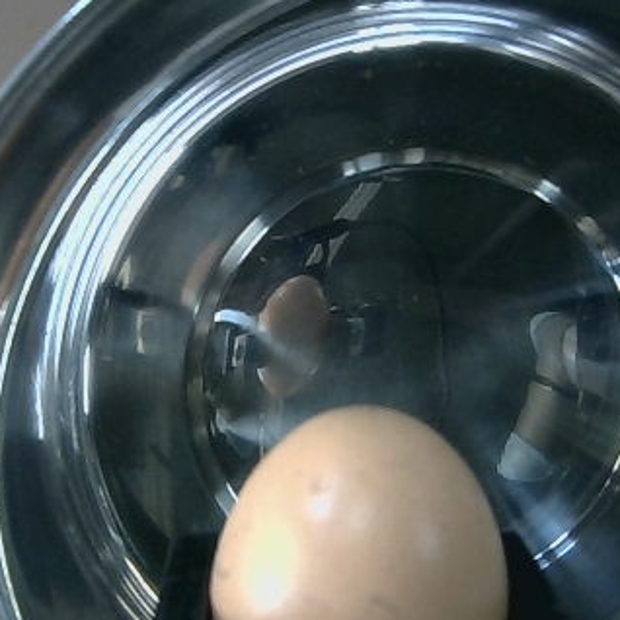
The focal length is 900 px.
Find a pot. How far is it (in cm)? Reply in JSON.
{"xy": [546, 92], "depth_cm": 23.1}
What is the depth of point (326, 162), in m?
0.244
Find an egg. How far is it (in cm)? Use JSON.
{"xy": [359, 589], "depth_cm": 12.5}
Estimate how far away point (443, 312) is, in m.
0.263
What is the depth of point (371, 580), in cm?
12.5
